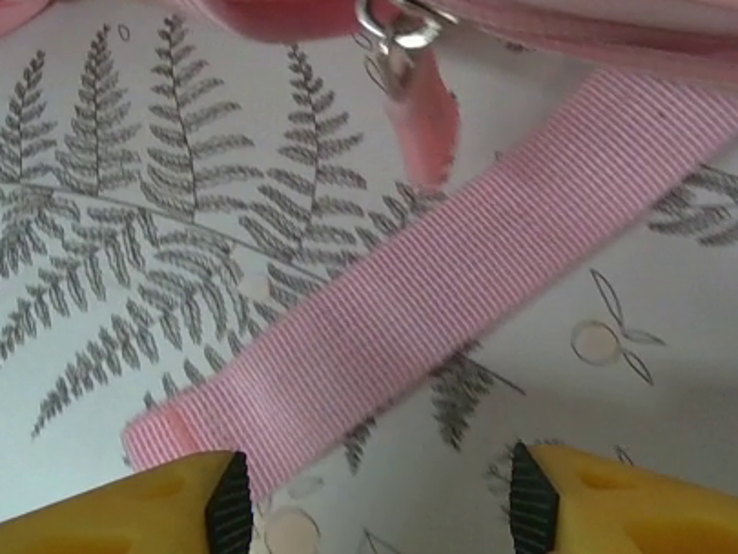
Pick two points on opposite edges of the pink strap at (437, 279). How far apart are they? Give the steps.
Physical size ≈ 2.6 cm
Endpoints: (402, 232), (479, 335)
Size in pixels = √((479 - 402)² + (335 - 232)²) = 129 px
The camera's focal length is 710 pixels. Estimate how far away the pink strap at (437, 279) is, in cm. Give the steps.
Depth = focal length × physical size / size in pixels = 710 × 2.6 / 129 = 14.3 cm
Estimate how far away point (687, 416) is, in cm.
12.5
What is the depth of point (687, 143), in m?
0.14
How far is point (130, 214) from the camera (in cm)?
15.8
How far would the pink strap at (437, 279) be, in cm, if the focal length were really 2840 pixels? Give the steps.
Depth = focal length × physical size / size in pixels = 2840 × 2.6 / 129 = 57.2 cm
